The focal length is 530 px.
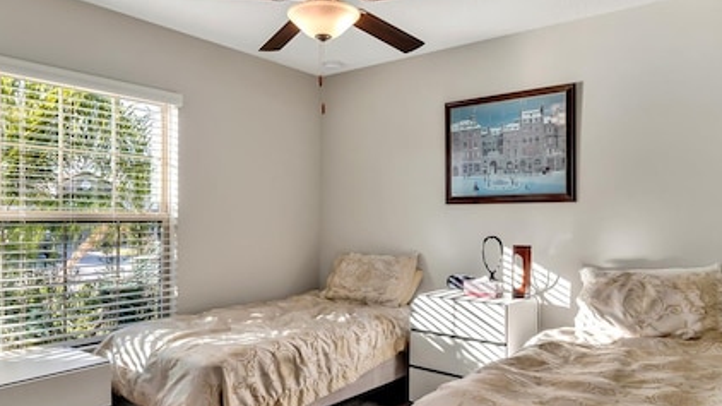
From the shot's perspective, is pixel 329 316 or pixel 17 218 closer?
pixel 17 218

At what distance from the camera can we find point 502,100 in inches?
144

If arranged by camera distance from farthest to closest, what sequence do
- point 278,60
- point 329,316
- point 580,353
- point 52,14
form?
point 278,60 > point 329,316 > point 52,14 > point 580,353

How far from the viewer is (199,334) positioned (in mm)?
2861

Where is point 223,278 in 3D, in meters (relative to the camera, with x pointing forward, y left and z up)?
(3.81, 1.00, -0.55)

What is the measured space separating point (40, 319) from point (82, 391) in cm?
62

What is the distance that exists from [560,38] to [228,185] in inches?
96.6

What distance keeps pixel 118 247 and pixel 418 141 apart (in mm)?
2252

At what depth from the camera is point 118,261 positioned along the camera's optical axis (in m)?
3.22

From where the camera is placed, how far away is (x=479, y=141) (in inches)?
148

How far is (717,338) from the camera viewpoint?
2.65m

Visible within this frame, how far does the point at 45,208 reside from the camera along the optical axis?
287 centimetres

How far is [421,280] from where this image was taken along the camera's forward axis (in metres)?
4.06

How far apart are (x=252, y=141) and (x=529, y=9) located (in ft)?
6.99

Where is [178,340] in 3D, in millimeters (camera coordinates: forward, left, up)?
(2754, 962, -721)

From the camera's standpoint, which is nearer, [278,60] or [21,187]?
[21,187]

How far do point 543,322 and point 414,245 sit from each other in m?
1.09

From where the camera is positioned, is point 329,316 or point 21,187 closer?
point 21,187

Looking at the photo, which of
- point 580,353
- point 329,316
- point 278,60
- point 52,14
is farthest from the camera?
point 278,60

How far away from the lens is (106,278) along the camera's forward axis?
10.3 ft

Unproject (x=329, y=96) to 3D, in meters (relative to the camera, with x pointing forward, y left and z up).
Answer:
(4.67, 0.28, 0.93)

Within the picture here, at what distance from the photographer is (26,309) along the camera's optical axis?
9.10ft

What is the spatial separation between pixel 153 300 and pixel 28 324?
2.47 ft
